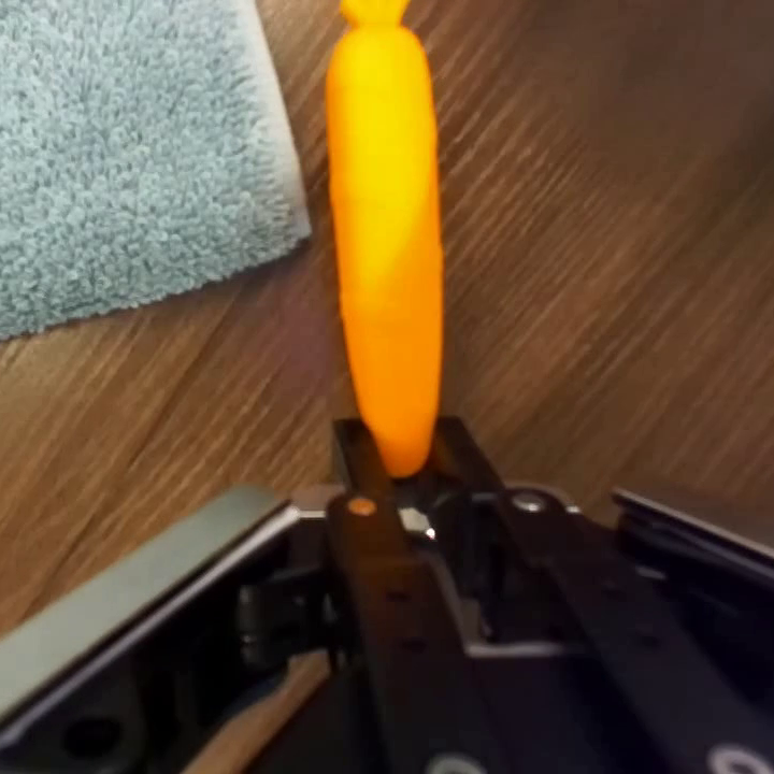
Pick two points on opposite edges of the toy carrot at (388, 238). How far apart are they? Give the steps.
Real span ≈ 2.1 cm
Edges: (334, 241), (440, 236)
Span in the image = √((440 − 334)² + (241 − 236)²) = 106 px
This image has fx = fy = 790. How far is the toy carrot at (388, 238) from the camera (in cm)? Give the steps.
Distance = focal length × real span ÷ span in the image = 790 × 2.1 ÷ 106 = 15.7 cm
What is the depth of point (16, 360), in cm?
19.3
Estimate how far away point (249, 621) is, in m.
0.120
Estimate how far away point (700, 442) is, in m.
0.194
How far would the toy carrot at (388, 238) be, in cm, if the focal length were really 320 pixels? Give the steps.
Distance = focal length × real span ÷ span in the image = 320 × 2.1 ÷ 106 = 6.3 cm
